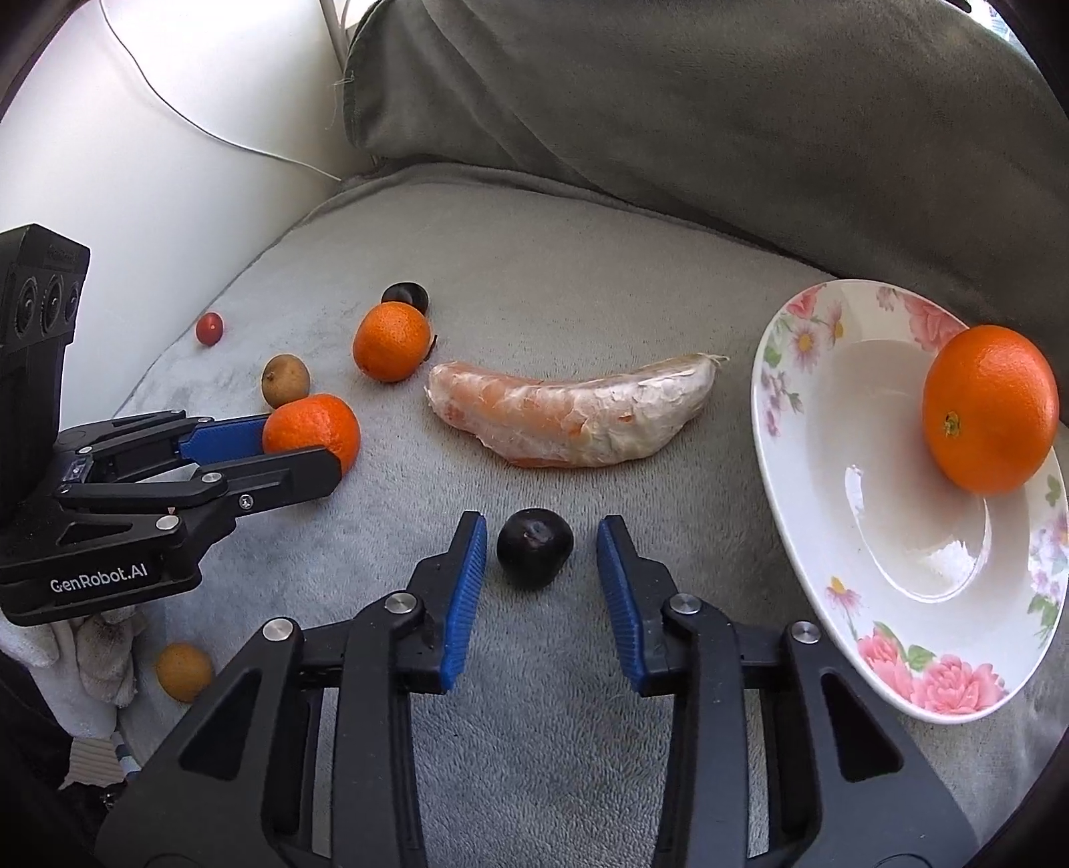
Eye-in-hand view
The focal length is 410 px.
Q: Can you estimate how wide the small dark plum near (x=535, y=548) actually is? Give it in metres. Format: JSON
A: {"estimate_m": 0.020}
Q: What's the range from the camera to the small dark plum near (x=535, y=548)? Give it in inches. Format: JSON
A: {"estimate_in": 4.3}
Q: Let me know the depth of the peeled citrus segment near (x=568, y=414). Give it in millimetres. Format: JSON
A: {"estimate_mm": 125}
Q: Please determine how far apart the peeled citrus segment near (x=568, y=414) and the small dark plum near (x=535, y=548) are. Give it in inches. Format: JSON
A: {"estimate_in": 1.6}
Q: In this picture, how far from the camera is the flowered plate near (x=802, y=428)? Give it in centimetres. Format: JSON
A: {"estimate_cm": 11.4}
